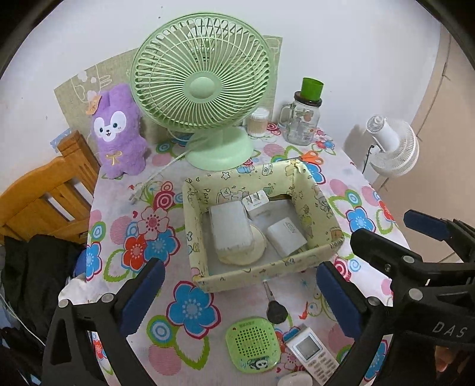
(1) Would the left-right distance between the purple plush and the white remote start shrinking if the purple plush rolled toward the left of the picture?
Solution: no
(2) A point further along the ray from the white remote past the green desk fan lies on which side of the green desk fan, right or left?
Solution: left
(3) If a robot cleared objects in order of distance from the camera, farthest first, would the purple plush be cleared before the green desk fan?
Solution: yes
(4) A scan reads the image's pixels row by row starting from the bottom. Which does it reach first, the green desk fan or the white charger?
Solution: the white charger
(5) To get the purple plush sharp after focusing on the green square gadget, would the focus have to move closer in?
Solution: no
(6) If someone looks at this photo as it is, which side, right or left, should they search for the purple plush?
Solution: left
